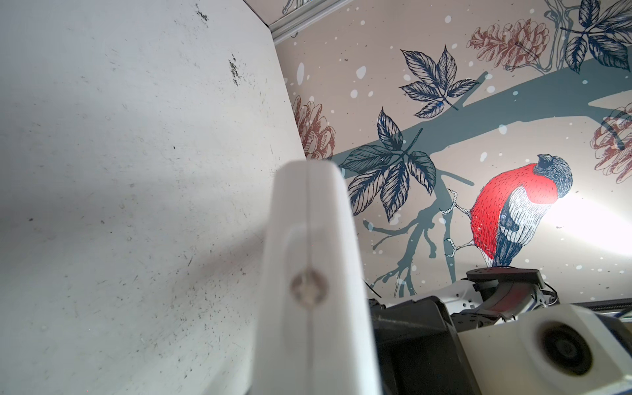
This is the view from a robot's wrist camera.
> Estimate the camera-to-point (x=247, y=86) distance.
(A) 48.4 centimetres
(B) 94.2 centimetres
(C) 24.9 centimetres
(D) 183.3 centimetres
A
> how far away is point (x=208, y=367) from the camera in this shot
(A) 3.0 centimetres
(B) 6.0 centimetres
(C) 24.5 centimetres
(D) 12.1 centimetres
C
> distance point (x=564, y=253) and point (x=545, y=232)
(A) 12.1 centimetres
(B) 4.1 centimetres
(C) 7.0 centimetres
C
